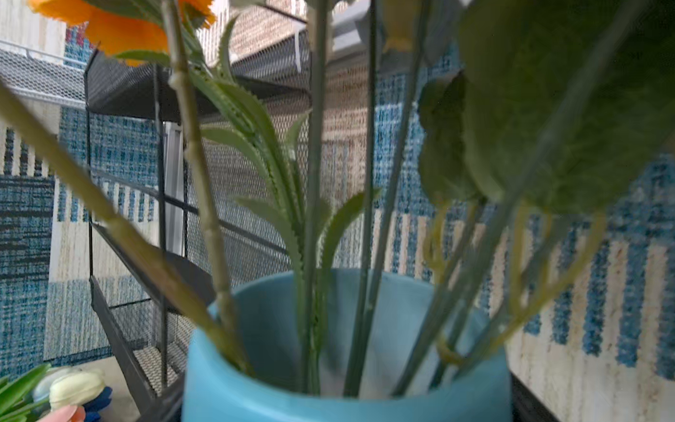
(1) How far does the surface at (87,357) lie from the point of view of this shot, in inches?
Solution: about 21.3 inches
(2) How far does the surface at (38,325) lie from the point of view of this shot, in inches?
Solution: about 19.4 inches
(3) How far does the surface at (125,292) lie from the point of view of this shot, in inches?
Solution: about 22.2 inches
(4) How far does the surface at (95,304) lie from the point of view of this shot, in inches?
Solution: about 17.0 inches
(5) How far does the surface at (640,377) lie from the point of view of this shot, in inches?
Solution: about 6.5 inches
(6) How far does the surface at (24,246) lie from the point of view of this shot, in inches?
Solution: about 18.7 inches
